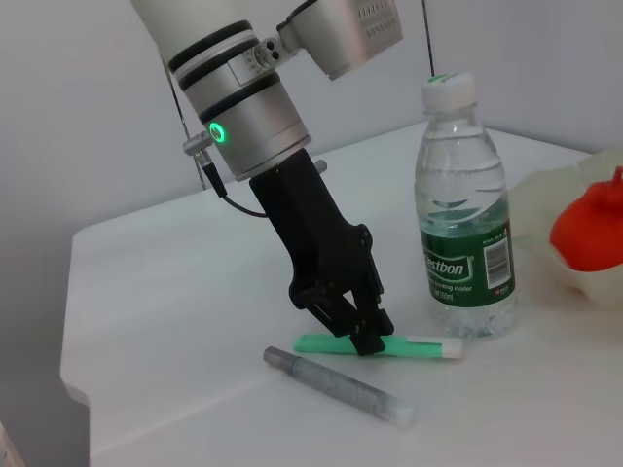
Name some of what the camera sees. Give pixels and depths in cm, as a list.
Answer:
- bottle (465, 225): 37.1 cm

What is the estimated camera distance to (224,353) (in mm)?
463

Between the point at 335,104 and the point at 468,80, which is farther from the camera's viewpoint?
the point at 335,104

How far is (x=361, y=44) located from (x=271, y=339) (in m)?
0.245

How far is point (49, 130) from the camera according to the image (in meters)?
0.793

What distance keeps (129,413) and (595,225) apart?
1.153 ft

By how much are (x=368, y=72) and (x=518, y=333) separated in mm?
607

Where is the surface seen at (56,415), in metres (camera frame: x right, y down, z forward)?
(-0.406, 0.282, 0.926)

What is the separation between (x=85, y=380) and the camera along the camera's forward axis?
472 mm

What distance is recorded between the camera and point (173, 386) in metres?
0.437

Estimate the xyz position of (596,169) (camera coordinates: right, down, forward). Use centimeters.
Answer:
(23.4, -5.5, 50.2)

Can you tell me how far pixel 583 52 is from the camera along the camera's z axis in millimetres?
649

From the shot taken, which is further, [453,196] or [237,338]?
[237,338]

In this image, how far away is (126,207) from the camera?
86.0cm

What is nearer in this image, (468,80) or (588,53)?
(468,80)

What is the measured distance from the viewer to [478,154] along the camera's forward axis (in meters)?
0.365

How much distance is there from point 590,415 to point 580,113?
459mm

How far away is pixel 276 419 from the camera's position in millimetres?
378
